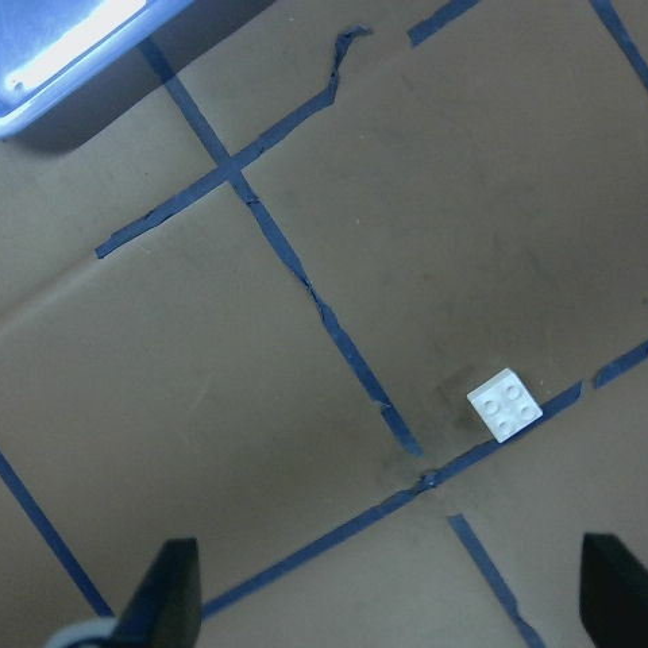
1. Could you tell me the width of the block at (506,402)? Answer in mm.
32
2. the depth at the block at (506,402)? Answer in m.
0.378
